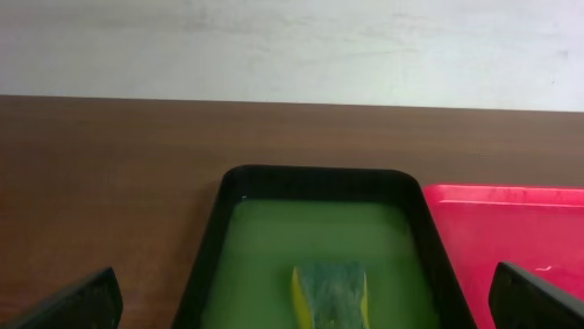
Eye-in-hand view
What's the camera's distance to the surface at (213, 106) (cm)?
60.4 cm
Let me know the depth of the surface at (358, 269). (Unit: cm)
28.2 cm
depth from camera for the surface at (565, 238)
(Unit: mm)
351 mm
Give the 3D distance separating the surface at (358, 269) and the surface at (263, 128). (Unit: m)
0.305 m
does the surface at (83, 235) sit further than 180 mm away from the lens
Yep
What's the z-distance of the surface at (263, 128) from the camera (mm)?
543 mm
